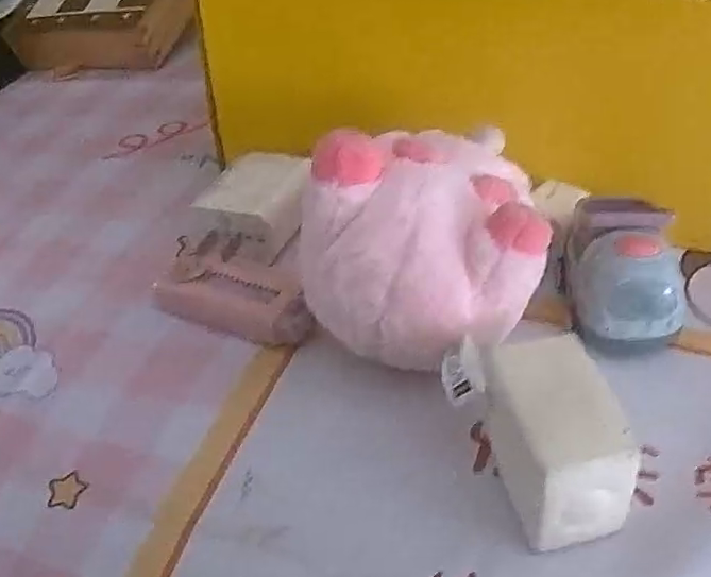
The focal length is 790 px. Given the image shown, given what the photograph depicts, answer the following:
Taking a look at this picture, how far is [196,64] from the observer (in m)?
0.547

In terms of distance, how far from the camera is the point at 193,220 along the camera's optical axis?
13.69 inches

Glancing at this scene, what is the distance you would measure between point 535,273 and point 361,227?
56 mm

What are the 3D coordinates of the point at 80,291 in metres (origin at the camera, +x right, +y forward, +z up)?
(-0.126, 0.350, 0.003)

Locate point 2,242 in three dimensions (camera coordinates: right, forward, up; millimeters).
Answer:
(-189, 394, 31)

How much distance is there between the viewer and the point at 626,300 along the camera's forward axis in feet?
0.879

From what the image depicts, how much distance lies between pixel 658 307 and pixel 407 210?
97mm

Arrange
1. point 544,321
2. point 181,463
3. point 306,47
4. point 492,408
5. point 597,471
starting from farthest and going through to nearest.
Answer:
point 306,47
point 544,321
point 181,463
point 492,408
point 597,471

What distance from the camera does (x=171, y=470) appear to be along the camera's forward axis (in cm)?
26.3

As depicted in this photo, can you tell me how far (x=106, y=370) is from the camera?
30.6 centimetres

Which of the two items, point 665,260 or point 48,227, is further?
point 48,227

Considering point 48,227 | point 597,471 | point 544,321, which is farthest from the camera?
point 48,227

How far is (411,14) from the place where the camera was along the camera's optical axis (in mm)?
308

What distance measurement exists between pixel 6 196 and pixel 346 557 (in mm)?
321

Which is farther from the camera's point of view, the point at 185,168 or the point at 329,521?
the point at 185,168

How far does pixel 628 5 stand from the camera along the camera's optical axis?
27.5 centimetres

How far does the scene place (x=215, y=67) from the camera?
0.353m

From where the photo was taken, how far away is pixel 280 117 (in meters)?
0.360

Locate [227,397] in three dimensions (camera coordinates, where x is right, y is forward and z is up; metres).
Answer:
(-0.047, 0.286, -0.038)

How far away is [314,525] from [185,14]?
0.440 meters

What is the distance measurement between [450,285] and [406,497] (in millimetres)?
68

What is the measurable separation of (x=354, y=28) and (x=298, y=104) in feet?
0.157

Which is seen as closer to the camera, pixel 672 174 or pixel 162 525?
pixel 162 525
